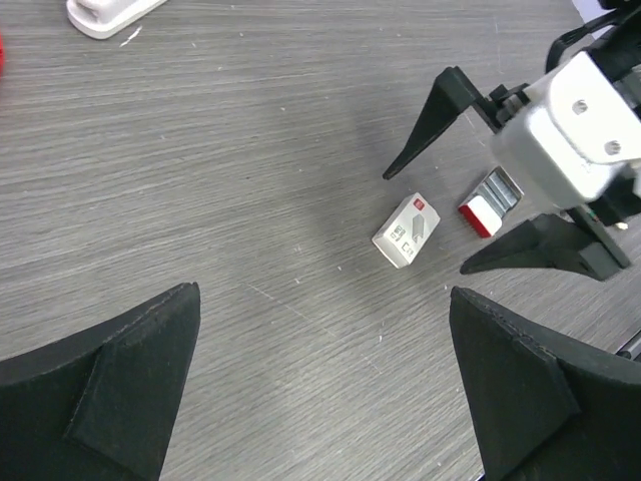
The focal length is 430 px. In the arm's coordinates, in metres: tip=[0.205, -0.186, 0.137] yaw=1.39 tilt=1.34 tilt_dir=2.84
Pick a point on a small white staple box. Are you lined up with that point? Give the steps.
Small white staple box: pixel (401, 237)
Going straight down, the gripper lands at: (230, 357)
Error right in the image: about 0.113 m
Error up in the image: about 0.093 m
Image right, in the arm's axes = (cos(yaw), sin(yaw)) = (cos(1.39), sin(1.39)) = (0.180, 0.984)
Image up, in the arm's axes = (-sin(yaw), cos(yaw)) = (-0.984, 0.180)
Move = error right * image right + error up * image up = 0.113 * (0.180, 0.984) + 0.093 * (-0.984, 0.180) = (-0.071, 0.128) m
Target = tip + move = (0.205, -0.186) + (-0.071, 0.128) = (0.134, -0.058) m
Distance to move = sqrt((-0.071)^2 + 0.128^2) = 0.146 m
Lined up (within 0.02 m)? 0.146 >= 0.02, so no
